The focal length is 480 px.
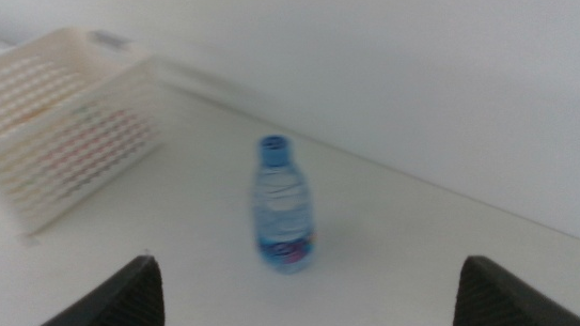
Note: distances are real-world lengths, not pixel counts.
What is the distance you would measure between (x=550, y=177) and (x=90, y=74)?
0.64 metres

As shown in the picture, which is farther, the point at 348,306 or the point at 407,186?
the point at 407,186

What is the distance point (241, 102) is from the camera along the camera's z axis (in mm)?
757

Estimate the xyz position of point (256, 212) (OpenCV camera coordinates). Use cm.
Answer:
(-3.4, 5.0, 49.0)

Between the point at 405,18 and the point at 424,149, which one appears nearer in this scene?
the point at 405,18

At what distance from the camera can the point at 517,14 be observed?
46.1cm

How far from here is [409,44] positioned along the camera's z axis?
0.54m

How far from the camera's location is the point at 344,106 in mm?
647

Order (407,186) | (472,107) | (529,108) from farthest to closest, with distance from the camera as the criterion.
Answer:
(407,186) > (472,107) > (529,108)

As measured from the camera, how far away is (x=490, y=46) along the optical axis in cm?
49.3

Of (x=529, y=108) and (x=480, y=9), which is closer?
(x=480, y=9)

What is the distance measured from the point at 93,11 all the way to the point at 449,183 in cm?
64.2

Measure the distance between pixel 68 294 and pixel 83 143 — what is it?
0.18 m

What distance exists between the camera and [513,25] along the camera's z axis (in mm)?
469

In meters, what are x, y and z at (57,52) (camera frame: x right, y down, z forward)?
(-0.330, -0.156, 0.681)

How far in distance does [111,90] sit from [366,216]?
13.66 inches

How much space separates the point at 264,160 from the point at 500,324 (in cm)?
35.7

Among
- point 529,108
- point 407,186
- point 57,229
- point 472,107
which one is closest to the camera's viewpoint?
point 529,108

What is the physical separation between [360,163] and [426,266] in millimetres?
187

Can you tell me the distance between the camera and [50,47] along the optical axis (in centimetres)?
66.8

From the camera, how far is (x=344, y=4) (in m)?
0.56

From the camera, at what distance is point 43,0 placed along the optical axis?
889mm

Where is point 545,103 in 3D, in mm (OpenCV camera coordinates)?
(258, -60, 498)
